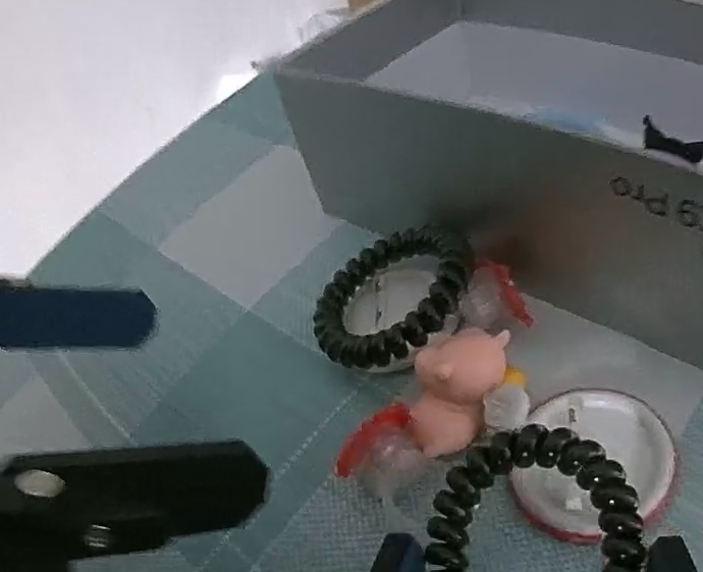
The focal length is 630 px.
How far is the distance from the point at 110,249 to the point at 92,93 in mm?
824

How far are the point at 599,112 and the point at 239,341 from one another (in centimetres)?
15.8

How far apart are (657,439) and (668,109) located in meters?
0.130

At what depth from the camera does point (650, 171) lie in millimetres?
120

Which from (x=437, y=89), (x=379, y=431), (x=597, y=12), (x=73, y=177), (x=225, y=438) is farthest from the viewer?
(x=73, y=177)

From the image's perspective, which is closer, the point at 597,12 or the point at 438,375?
the point at 438,375

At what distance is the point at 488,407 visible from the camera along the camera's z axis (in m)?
0.146

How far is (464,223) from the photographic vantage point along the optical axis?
0.183 m

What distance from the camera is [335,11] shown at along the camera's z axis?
115.9 cm

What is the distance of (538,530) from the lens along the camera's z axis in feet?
0.433

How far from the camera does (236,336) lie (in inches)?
8.31

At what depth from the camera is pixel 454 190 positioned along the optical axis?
0.576 feet

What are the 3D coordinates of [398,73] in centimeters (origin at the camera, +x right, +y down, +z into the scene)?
(1.5, -8.5, 24.3)

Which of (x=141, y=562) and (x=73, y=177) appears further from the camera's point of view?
(x=73, y=177)

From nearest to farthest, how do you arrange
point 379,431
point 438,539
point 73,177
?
point 438,539 < point 379,431 < point 73,177

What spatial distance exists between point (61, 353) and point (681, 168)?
23.1cm

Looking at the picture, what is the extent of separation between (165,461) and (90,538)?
2.1cm

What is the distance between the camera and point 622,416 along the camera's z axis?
0.143 meters

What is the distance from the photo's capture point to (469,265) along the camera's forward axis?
168 millimetres

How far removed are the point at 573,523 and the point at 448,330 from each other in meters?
0.061

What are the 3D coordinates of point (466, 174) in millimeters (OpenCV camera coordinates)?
(30, -30, 167)

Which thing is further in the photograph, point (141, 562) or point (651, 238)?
point (141, 562)

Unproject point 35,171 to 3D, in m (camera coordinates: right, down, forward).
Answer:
(-0.544, -0.204, 0.956)
